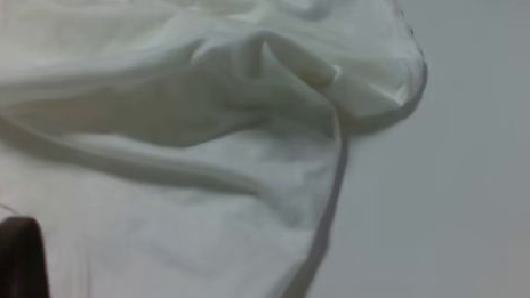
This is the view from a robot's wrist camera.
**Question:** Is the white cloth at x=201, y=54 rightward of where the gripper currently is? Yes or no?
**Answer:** no

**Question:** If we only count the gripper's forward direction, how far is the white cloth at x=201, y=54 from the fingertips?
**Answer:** Looks like 27.7cm.

